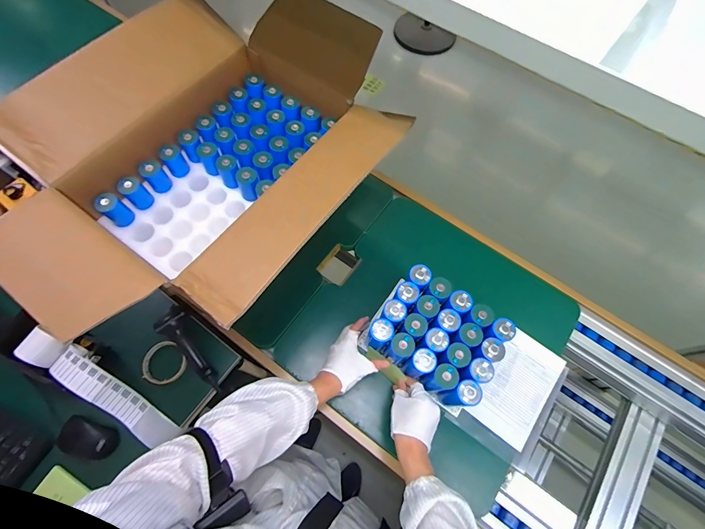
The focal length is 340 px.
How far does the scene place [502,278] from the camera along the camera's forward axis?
33.79 inches

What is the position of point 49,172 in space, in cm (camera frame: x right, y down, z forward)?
(-50.8, -15.4, 57.6)

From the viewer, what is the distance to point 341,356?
0.613 metres

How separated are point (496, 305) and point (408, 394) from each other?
1.264 ft

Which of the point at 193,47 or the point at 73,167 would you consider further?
the point at 193,47

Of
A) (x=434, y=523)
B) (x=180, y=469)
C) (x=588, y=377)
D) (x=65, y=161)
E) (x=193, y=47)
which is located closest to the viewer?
(x=180, y=469)

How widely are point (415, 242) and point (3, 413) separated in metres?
0.955

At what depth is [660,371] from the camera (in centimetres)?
76.6

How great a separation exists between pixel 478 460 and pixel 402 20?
8.663 ft

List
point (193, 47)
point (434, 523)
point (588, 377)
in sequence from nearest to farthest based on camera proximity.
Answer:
point (434, 523) < point (193, 47) < point (588, 377)

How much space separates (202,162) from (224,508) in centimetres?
62.7

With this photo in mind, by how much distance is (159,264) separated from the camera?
0.662 m

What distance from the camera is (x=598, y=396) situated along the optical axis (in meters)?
1.072

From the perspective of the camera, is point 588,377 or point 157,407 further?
point 588,377

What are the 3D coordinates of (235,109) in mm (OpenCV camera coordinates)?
(-252, -334, 738)

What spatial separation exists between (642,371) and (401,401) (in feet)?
1.970

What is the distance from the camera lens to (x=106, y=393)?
0.678m

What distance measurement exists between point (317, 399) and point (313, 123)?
54.3 centimetres

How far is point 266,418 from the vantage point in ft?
1.551

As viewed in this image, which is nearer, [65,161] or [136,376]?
[65,161]

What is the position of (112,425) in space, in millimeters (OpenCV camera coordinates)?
(-477, 320, 683)

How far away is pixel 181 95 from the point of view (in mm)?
697

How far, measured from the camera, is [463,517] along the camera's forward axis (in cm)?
46.1
